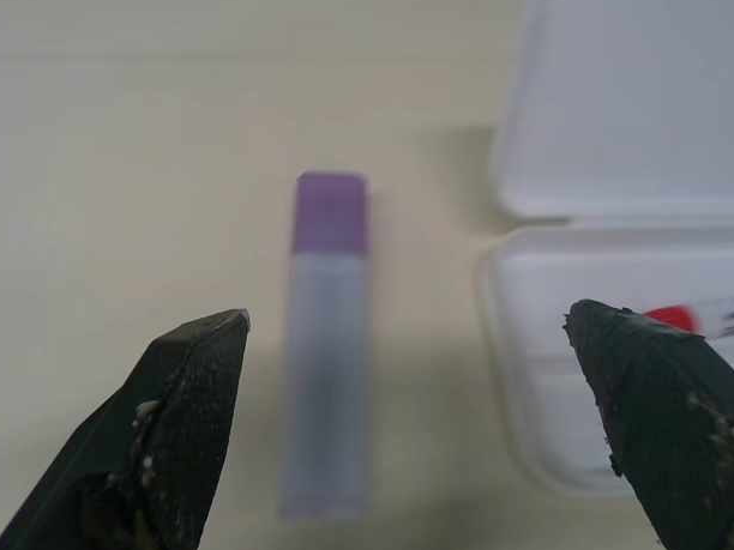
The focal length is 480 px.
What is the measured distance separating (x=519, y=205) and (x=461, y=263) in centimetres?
3.1

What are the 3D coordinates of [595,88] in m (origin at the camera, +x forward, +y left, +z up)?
(0.157, -0.076, 0.062)

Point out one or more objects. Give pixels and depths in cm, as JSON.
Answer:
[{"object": "lavender marker", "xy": [326, 339], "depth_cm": 15.8}]

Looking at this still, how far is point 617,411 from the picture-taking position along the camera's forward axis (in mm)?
83

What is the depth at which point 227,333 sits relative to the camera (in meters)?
0.09

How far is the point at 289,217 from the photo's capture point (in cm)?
19.6

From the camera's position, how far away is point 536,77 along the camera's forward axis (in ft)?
0.51

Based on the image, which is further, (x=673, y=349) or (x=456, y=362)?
(x=456, y=362)

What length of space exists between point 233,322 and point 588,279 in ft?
0.47

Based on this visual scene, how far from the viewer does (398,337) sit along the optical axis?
17.3cm

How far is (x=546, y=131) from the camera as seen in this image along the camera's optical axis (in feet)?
0.54

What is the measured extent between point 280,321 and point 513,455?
9.2 cm

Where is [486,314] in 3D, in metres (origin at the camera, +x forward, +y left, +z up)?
(0.177, -0.044, -0.015)

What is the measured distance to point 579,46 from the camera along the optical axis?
14.9 cm

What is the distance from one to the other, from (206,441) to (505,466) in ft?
0.35

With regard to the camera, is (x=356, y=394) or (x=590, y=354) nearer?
(x=590, y=354)

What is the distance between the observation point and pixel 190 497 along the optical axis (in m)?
0.07

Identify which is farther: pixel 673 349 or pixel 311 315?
pixel 311 315
